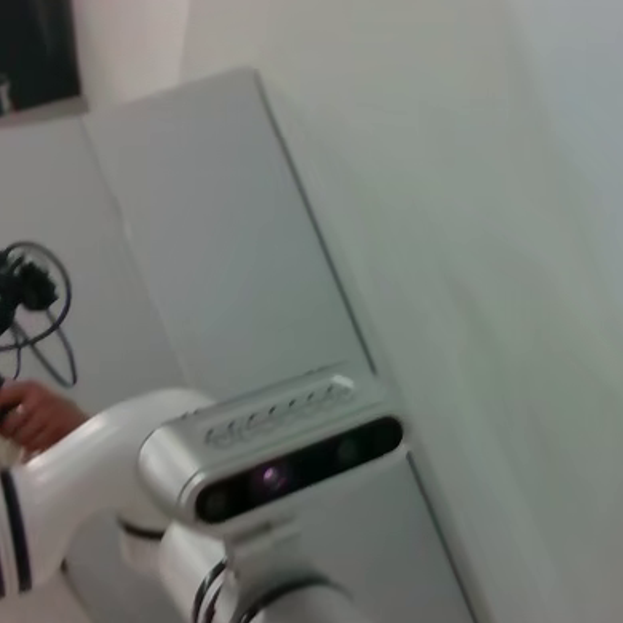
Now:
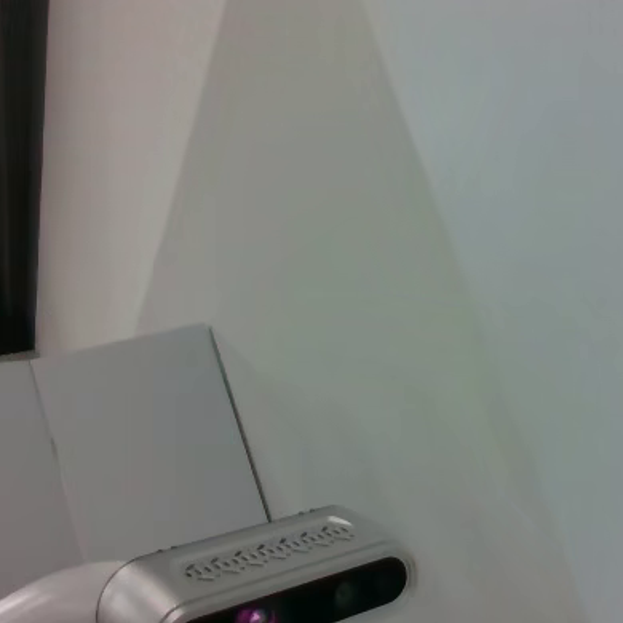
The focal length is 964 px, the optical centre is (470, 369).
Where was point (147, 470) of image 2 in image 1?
[211, 223]
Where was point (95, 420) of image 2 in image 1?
[153, 176]
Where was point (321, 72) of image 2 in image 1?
out of view
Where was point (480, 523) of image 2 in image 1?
[540, 272]
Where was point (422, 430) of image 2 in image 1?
[478, 180]
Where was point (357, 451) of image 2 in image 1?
[414, 201]
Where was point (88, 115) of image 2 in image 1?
out of view
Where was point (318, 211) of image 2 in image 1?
out of view
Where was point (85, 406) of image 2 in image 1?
[142, 161]
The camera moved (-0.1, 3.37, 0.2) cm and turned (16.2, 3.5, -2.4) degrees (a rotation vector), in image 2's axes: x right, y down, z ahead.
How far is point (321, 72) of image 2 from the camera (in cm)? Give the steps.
Match in image 1: out of view, so can't triangulate
Estimated depth ≈ 136.5 cm
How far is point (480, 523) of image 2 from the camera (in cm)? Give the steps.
Match in image 1: (540, 272)
Lens distortion: small
With the camera's turn undone = (540, 272) rotated by (-16.2, -3.5, 2.4) degrees = (479, 549)
Disparity in y = 549 − 523 = 26 px
Pixels from centre = 549 − 369 = 180 px
Depth = (focal length × move down − pixels from centre × move ahead) ÷ disparity = (964 × 3.37 − 180 × 0.2) ÷ 26 = (3248.68 − 36) ÷ 26 = 3212.68 ÷ 26 = 123.6 cm
